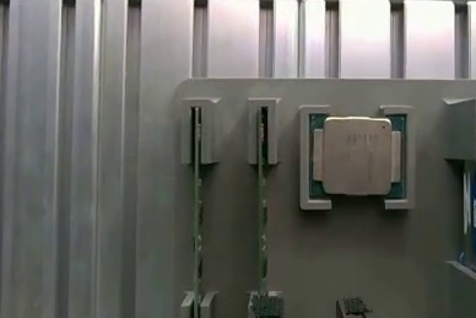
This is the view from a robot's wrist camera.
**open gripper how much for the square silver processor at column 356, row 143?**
3.8 cm

